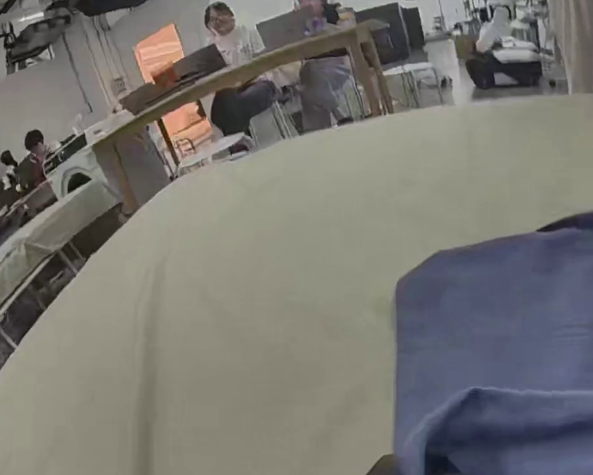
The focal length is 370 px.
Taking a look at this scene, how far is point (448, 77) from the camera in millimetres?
3813

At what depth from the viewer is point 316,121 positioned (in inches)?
90.46

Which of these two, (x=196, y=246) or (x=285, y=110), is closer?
(x=196, y=246)

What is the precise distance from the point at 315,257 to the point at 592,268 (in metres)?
0.26

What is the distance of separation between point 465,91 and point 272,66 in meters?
2.32

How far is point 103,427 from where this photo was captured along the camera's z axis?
0.29m

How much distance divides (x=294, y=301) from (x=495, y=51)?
346.0 cm

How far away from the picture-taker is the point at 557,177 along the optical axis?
1.124 feet

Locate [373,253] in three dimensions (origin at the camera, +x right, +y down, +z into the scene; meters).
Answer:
(0.072, 0.014, 0.340)

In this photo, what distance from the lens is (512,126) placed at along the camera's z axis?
532 millimetres

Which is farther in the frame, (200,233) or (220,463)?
(200,233)

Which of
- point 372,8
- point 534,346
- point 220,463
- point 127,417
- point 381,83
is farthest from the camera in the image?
point 372,8

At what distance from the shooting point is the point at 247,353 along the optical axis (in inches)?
11.37

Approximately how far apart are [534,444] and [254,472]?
16.2 centimetres

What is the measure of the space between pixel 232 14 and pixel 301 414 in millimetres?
2710

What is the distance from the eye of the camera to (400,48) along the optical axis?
6498 mm

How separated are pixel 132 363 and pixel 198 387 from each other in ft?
0.39

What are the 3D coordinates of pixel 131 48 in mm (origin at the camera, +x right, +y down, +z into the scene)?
(-3347, -3625, 6274)

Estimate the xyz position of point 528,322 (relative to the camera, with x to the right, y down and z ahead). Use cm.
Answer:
(14.6, 5.2, 19.6)

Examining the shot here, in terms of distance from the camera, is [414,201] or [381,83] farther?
[381,83]

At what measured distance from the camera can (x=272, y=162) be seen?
783 millimetres

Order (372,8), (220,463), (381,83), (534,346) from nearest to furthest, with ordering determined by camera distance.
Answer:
(534,346) < (220,463) < (381,83) < (372,8)

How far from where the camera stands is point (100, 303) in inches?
21.09
